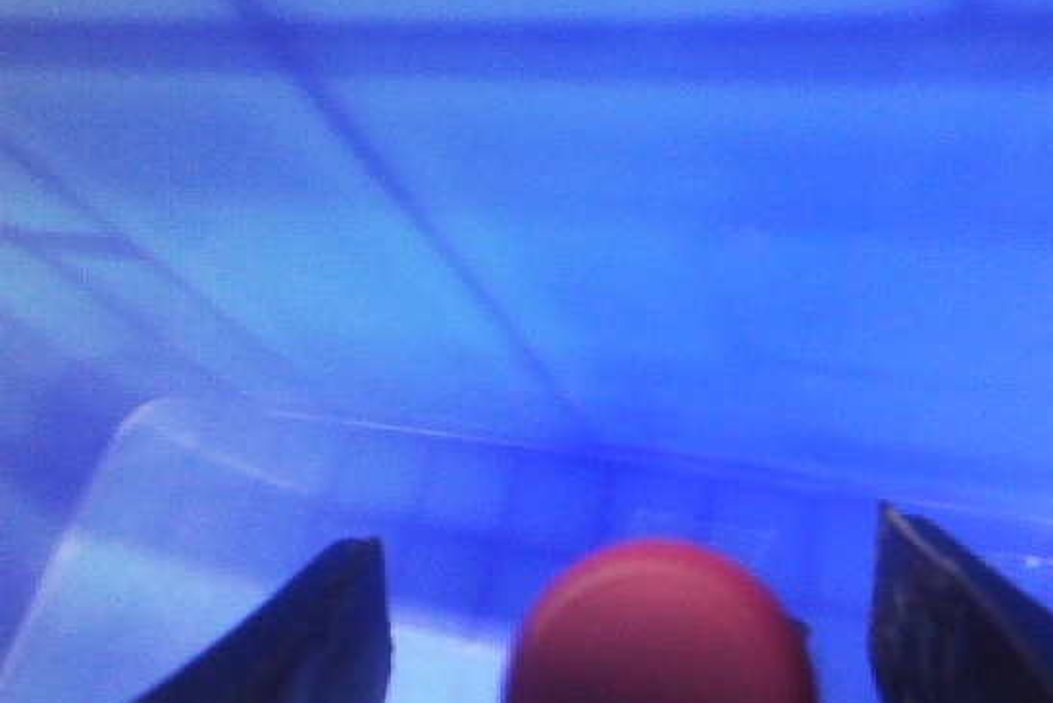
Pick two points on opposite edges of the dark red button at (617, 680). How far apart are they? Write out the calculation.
Real size ~ 3.7 cm
Edge pixels: (505, 680), (817, 680)
Size in the image = 817 - 505 = 312 px
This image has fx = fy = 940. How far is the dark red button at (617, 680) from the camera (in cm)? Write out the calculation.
Depth = focal length * real size / size in the image = 940 * 3.7 / 312 = 11.1 cm
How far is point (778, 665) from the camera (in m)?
0.11
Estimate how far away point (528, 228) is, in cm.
11.0
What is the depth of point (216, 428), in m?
0.22
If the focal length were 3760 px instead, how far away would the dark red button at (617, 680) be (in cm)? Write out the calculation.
Depth = focal length * real size / size in the image = 3760 * 3.7 / 312 = 44.6 cm
